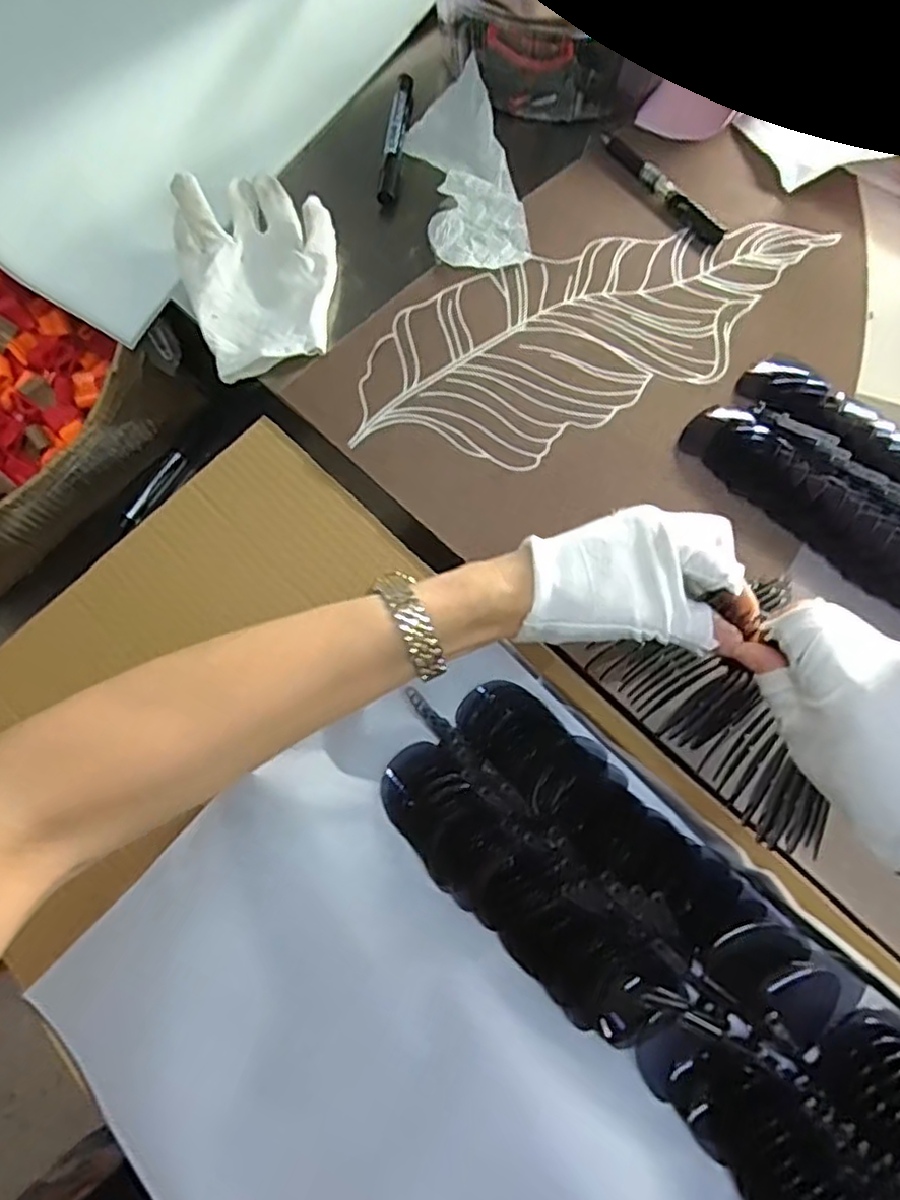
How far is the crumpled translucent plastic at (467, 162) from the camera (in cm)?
52.8
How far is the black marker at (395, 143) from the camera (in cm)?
54.9
